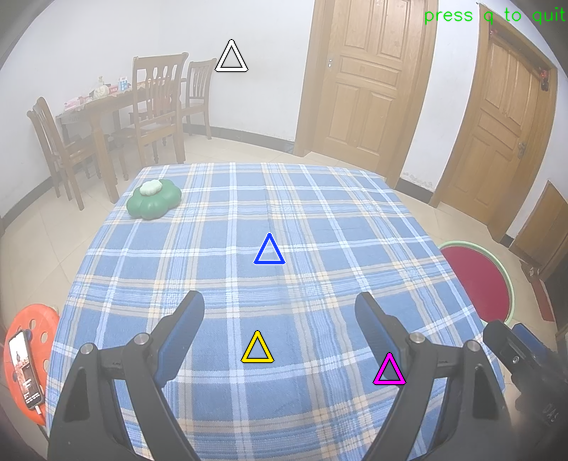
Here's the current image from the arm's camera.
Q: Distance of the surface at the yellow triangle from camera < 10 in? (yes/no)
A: Yes.
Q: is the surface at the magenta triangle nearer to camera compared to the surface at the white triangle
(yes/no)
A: Yes.
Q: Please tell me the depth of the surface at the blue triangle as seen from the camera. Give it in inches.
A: ~10.8 in.
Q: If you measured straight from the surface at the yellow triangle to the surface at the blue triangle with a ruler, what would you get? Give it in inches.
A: ~5.0 in.
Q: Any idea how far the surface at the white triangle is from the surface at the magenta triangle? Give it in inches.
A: ~92.4 in.
